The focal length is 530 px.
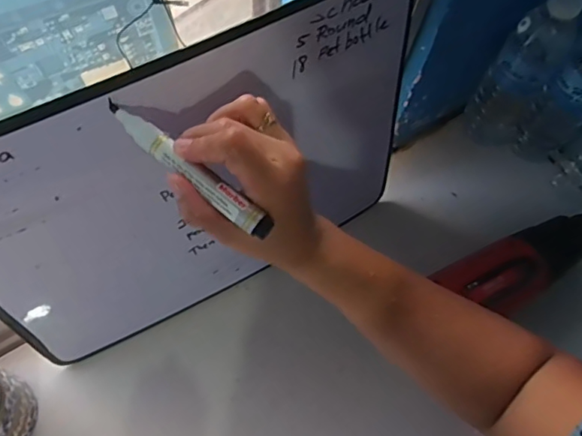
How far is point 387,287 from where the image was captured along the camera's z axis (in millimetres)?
378

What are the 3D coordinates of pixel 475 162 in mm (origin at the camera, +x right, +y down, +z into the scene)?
(228, -68, 665)

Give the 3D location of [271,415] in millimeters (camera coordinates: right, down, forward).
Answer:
(-20, 202, 533)

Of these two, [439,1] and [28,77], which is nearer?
[28,77]

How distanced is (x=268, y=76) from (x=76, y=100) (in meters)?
0.136

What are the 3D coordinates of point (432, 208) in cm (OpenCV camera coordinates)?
(16.7, -1.0, 63.1)

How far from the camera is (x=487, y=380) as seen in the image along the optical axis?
1.231ft

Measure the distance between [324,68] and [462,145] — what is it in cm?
32.3

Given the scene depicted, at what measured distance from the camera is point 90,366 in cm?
50.9

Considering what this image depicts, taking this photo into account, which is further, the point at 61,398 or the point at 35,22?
the point at 61,398

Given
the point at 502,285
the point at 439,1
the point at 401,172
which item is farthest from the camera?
the point at 401,172

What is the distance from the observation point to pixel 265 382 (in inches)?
21.36

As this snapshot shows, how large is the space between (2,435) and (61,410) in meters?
0.064

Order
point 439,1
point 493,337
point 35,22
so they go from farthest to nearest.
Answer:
point 439,1, point 493,337, point 35,22

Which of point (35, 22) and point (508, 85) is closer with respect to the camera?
point (35, 22)

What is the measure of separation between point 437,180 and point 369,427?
0.981 ft

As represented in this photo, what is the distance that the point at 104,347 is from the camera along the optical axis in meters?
0.514

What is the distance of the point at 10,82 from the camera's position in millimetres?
299

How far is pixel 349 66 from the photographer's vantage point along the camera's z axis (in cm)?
43.1

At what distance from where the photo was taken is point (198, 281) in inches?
20.54

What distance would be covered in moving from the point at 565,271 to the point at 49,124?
0.541 metres

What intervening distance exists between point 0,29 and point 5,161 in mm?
84

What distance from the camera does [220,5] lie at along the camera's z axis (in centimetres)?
207.4
